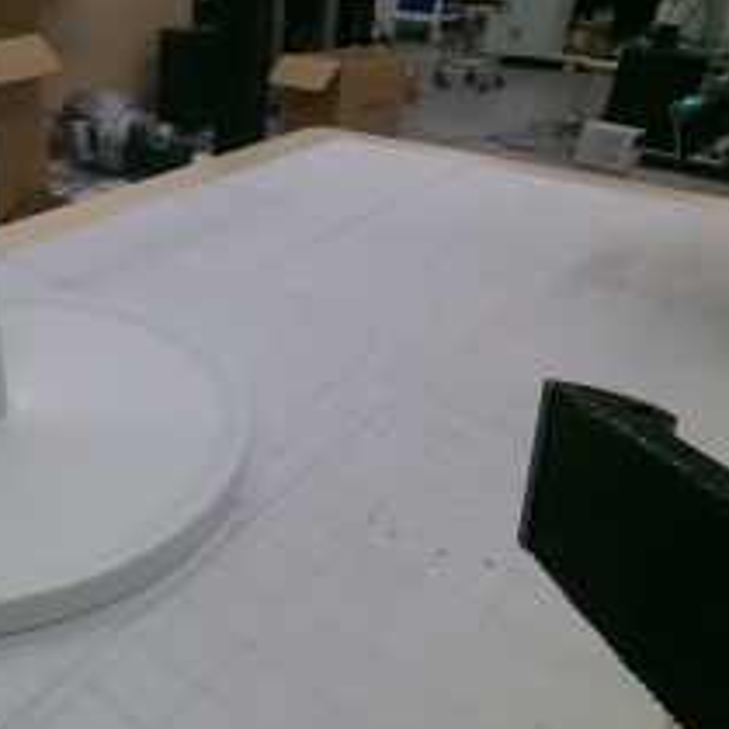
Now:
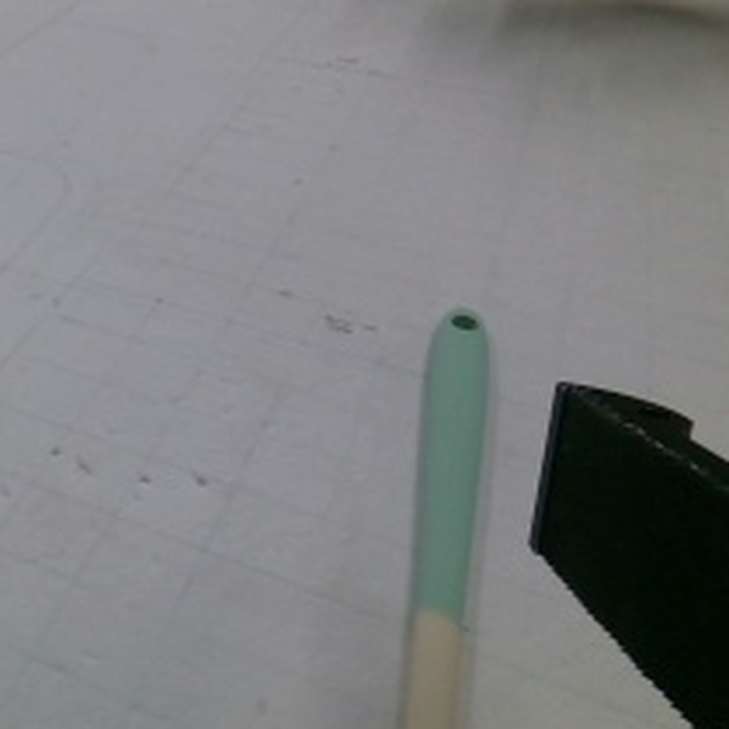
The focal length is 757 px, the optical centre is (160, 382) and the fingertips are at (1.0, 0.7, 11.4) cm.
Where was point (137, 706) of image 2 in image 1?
[437, 699]
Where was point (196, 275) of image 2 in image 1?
[484, 421]
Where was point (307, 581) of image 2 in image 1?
[579, 651]
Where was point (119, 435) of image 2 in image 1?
[421, 520]
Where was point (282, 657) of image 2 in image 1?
[558, 698]
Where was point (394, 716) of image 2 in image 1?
out of view
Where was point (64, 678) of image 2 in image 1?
[380, 667]
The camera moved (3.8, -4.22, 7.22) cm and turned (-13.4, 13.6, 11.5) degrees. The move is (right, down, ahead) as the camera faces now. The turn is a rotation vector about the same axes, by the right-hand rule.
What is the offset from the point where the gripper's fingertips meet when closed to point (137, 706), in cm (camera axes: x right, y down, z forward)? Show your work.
Match in image 1: (437, 699)
Lens distortion: small
Without the rotation = (437, 699) rotated by (13.4, -13.6, -11.5) degrees = (270, 458)
Disparity in y = 458 − 706 = -248 px
Pixels from centre = 458 − 382 = 76 px
Depth = (focal length × move down − pixels from centre × move ahead) / disparity = (757 × (-4.22) − 76 × 7.22) / (-248) = (-3194.54 − 548.72) / (-248) = -3743.26 / (-248) = 15.1 cm
Right of the camera = (x − centre x) × depth / focal length = (137 − 160) × 15.1 / 757 = -0.5 cm
Down from the camera = (y − centre y) × depth / focal length = (706 − 382) × 15.1 / 757 = 6.5 cm
From the fingertips = (right, down, depth) − fingertips = (-0.5, 6.5, 15.1) − (1.0, 0.7, 11.4) = (-1.5, 5.8, 3.7) cm
Between the fingers? no
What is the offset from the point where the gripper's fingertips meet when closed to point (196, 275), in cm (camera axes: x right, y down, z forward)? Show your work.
Match in image 1: (484, 421)
Lens distortion: small
Without the rotation = (484, 421) rotated by (13.4, -13.6, -11.5) degrees = (277, 201)
Disparity in x = 277 − 196 = 81 px
Pixels from centre = 277 − 160 = 117 px
Depth = (focal length × move right − pixels from centre × move ahead) / disparity = (757 × 3.8 − 117 × 7.22) / 81 = (2876.6 − 844.74) / 81 = 2031.86 / 81 = 25.1 cm
Right of the camera = (x − centre x) × depth / focal length = (196 − 160) × 25.1 / 757 = 1.2 cm
Down from the camera = (y − centre y) × depth / focal length = (275 − 382) × 25.1 / 757 = -3.5 cm
From the fingertips = (right, down, depth) − fingertips = (1.2, -3.5, 25.1) − (1.0, 0.7, 11.4) = (0.2, -4.2, 13.7) cm
Between the fingers? no
